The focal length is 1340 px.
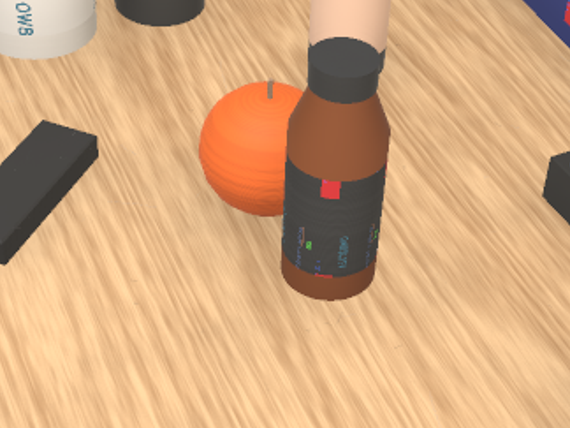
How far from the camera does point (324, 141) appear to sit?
0.565 metres

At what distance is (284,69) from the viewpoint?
760mm

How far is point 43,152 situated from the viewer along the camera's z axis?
67.0 cm

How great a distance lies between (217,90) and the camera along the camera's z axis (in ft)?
2.435
